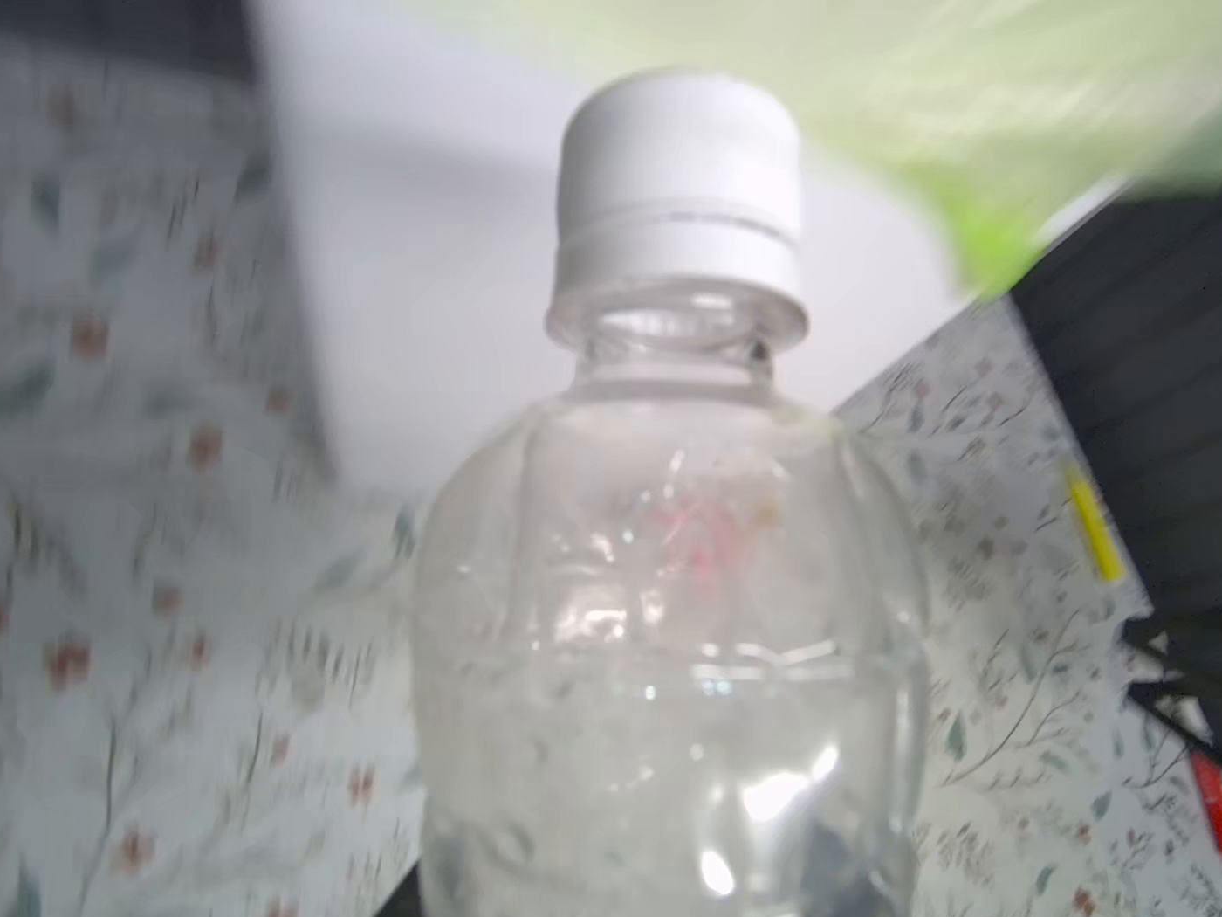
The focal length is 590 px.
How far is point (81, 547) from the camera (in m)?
0.262
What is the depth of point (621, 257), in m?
0.073
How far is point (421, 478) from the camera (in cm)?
31.1
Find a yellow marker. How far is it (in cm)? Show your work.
Position in the image: (1082, 496)
Edges: (1073, 464), (1115, 579)
Size in the image = sqrt((1115 - 1073)^2 + (579 - 464)^2) = 122 px
Physical size ≈ 11.6 cm
Depth = focal length * physical size / size in the image = 590 * 11.6 / 122 = 56.1 cm
